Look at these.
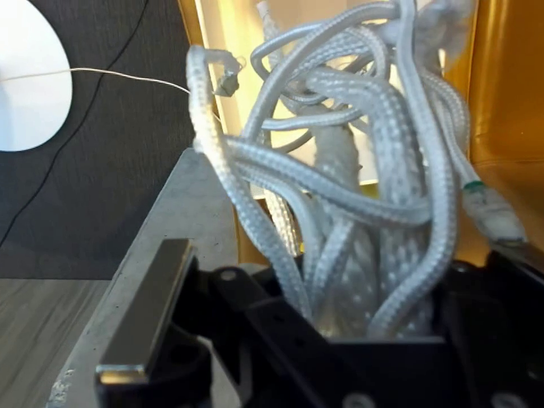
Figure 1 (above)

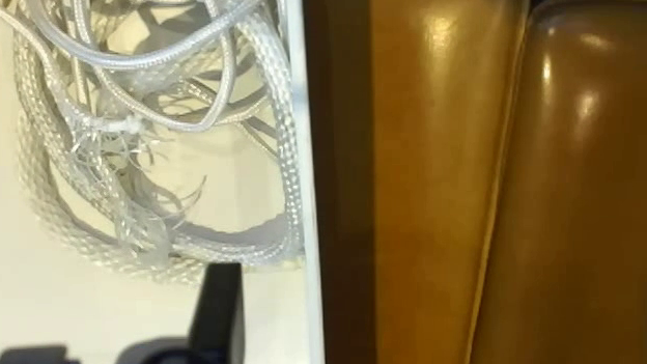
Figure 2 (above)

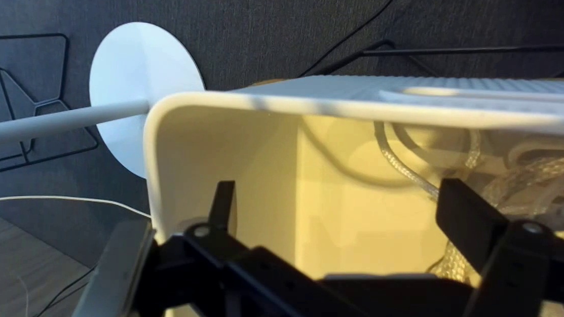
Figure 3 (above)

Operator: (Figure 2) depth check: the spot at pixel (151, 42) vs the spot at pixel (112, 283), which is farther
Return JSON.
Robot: {"value": "spot at pixel (112, 283)"}
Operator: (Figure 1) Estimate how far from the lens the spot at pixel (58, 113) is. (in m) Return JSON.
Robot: {"value_m": 1.43}
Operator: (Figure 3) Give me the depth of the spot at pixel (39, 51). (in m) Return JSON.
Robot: {"value_m": 1.56}
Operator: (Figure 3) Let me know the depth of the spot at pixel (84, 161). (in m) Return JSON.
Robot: {"value_m": 1.58}
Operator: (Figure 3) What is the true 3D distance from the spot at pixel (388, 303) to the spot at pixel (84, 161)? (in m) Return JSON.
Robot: {"value_m": 1.73}
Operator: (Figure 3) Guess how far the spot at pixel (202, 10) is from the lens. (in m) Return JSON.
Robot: {"value_m": 1.13}
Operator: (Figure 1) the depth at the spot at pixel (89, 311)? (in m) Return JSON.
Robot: {"value_m": 1.59}
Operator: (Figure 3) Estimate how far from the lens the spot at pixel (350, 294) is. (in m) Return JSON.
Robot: {"value_m": 0.09}
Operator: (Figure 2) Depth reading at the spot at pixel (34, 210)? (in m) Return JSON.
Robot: {"value_m": 0.46}
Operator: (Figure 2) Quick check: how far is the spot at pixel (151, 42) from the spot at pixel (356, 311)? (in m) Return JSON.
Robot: {"value_m": 0.21}
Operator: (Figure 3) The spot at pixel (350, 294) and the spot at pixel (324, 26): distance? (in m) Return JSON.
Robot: {"value_m": 0.97}
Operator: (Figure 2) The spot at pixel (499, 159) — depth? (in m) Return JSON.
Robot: {"value_m": 0.45}
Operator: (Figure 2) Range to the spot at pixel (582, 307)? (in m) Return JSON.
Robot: {"value_m": 0.48}
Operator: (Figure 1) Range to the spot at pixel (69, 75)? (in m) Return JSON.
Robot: {"value_m": 1.37}
